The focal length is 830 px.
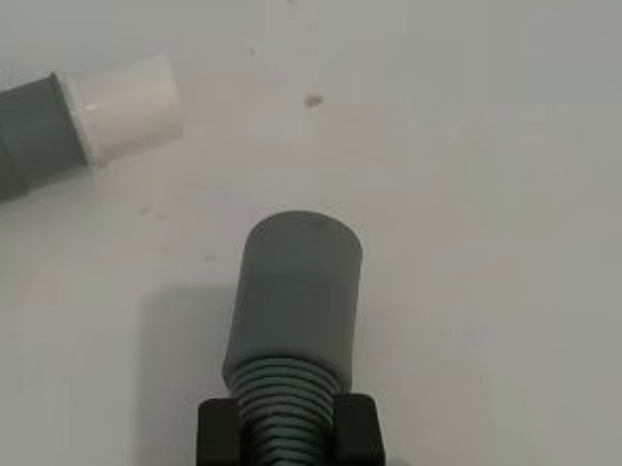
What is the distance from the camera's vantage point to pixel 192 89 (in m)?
0.222

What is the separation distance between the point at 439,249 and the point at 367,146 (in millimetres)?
35

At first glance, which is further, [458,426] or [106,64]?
[106,64]

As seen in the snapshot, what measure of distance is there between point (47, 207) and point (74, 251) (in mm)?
16

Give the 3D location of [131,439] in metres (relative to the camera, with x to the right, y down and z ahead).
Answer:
(-0.037, 0.042, 0.164)

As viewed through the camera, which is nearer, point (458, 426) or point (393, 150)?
point (458, 426)

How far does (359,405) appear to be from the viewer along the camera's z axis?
0.522 ft

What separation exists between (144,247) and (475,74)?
9.9 centimetres

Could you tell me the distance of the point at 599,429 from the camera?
0.167 meters

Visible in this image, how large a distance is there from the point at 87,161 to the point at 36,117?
1.5cm

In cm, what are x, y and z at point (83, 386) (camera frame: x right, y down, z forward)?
(-4.8, 3.2, 17.0)

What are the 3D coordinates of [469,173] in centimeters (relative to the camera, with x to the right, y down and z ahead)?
(3.8, -1.4, 20.6)

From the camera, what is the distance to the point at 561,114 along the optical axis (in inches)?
8.61

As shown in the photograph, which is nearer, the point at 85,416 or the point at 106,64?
the point at 85,416

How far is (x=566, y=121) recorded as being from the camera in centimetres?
21.7

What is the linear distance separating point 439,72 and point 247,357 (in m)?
0.101

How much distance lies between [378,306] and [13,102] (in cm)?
9.3

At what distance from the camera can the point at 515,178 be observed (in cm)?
20.6

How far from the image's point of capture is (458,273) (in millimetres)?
189

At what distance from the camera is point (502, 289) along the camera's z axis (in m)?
0.187

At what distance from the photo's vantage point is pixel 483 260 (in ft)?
0.628
